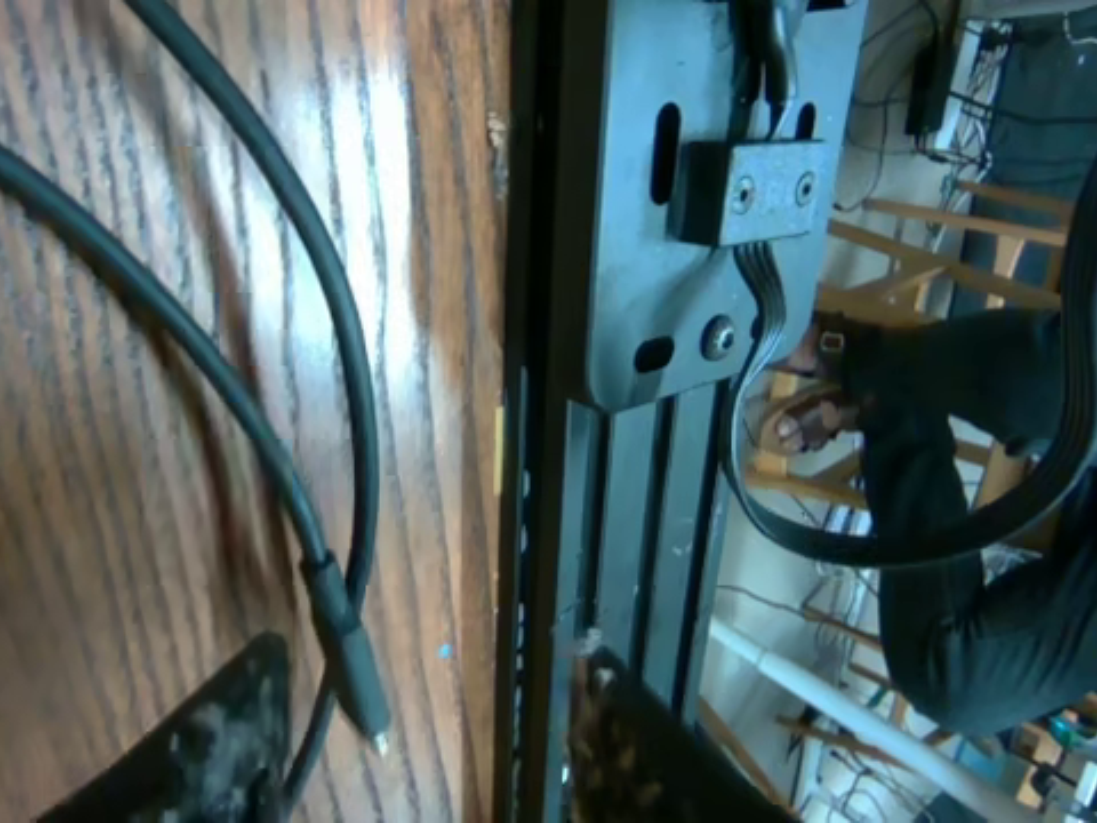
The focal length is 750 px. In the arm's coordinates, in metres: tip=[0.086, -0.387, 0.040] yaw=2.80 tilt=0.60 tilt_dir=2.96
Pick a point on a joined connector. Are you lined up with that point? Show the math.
Joined connector: at (343, 641)
Spot straight below the gripper: (303, 540)
Gap right in the picture ≈ 0.004 m
Gap up in the picture ≈ -0.019 m
Picture right, in the arm's axes = (cos(yaw), sin(yaw)) = (cos(2.80), sin(2.80)) = (-0.942, 0.335)
Picture up, in the arm's axes = (-sin(yaw), cos(yaw)) = (-0.335, -0.942)
Move = gap right × picture right + gap up × picture up = 0.004 × (-0.942, 0.335) + (-0.019) × (-0.335, -0.942) = (0.003, 0.019) m
Goal = tip + move = (0.086, -0.387) + (0.003, 0.019) = (0.089, -0.368) m
Distance to move = √(0.003² + 0.019²) = 0.019 m
Lined up (within 0.02 m)? 0.019 < 0.02, so yes
